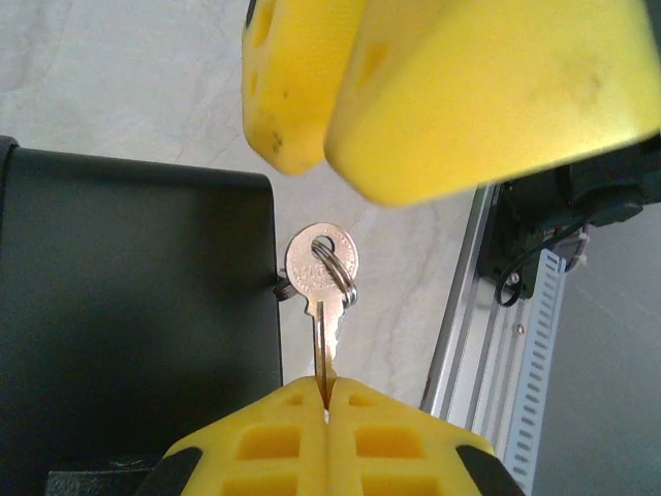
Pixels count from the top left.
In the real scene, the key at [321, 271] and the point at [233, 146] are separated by twenty-five centimetres, point to point.
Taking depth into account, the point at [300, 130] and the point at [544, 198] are thirty-six centimetres apart.
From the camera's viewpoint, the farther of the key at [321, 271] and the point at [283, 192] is the point at [283, 192].
